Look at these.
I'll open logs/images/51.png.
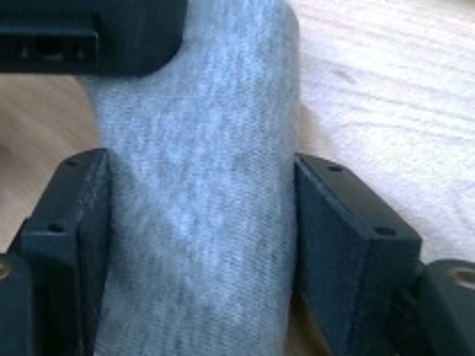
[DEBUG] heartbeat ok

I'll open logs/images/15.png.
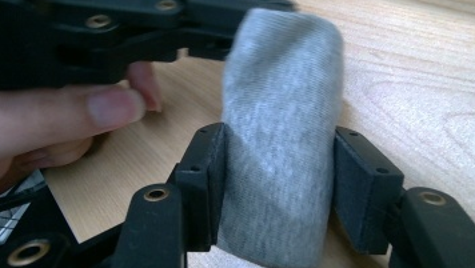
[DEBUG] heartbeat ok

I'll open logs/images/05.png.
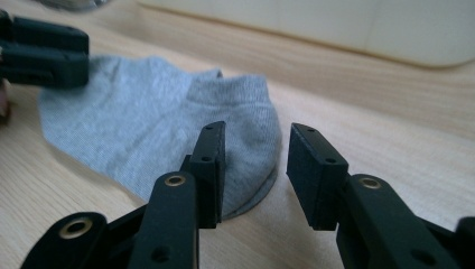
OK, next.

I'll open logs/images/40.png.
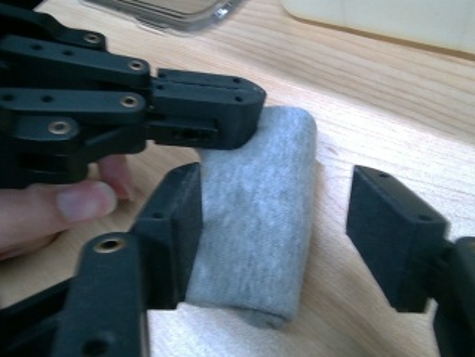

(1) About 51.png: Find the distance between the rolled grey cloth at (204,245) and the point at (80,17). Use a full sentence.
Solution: The real-world distance between the rolled grey cloth at (204,245) and the point at (80,17) is approximately 1.7 in.
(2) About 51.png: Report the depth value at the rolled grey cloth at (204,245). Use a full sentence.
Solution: The depth of the rolled grey cloth at (204,245) is 3.2 in.
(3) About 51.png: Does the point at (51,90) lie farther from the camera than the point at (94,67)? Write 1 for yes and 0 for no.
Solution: 1
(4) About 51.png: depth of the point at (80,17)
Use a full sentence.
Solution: The distance between the camera and the point at (80,17) comes out to 3.2 in.
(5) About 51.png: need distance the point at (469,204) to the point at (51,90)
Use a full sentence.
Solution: The segment joining the point at (469,204) and the point at (51,90) has a length of 4.7 in.
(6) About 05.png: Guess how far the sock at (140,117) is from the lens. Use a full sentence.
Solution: The sock at (140,117) is at a depth of 5.4 in.
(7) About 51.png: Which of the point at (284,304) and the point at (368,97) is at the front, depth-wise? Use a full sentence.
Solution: From the camera's viewpoint, the closer of the point at (284,304) and the point at (368,97) is the point at (284,304).
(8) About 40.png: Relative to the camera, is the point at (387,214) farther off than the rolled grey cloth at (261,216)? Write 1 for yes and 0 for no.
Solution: 0
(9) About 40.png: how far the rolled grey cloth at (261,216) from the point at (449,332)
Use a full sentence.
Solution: The 3D distance between the rolled grey cloth at (261,216) and the point at (449,332) comes to 2.3 in.
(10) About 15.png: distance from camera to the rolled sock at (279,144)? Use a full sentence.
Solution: From the lens, the rolled sock at (279,144) is about 3.2 in away.
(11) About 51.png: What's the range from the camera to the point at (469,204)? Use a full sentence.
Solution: The point at (469,204) appears at a camera distance of 4.3 in.
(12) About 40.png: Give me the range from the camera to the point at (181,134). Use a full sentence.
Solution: The range from the camera to the point at (181,134) is 4.6 in.
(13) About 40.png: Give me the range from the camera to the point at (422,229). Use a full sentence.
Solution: The image puts the point at (422,229) at a depth of 2.5 in.
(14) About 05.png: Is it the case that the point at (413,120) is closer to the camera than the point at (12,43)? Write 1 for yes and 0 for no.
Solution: 1
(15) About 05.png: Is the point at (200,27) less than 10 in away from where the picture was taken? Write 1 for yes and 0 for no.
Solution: 1
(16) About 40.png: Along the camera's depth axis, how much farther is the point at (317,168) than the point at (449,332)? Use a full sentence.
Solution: The extra depth of the point at (317,168) over the point at (449,332) is 3.1 in.
